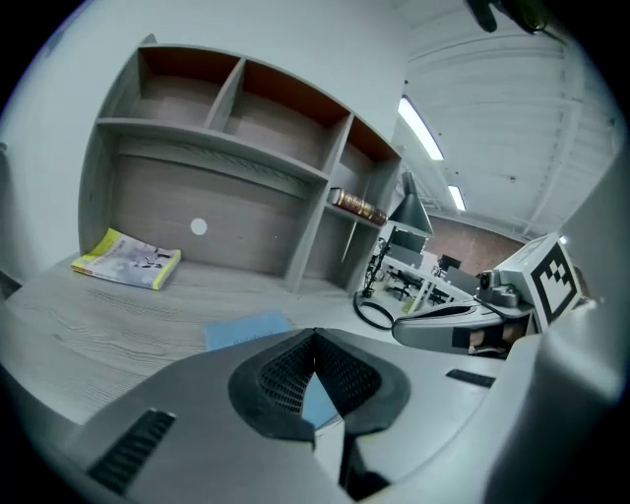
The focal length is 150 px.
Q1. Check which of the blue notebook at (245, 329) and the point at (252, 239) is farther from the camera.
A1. the point at (252, 239)

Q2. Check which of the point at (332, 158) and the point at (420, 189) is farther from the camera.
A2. the point at (420, 189)

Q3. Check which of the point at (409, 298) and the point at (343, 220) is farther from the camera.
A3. the point at (409, 298)

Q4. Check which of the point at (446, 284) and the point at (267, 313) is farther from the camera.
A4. the point at (446, 284)

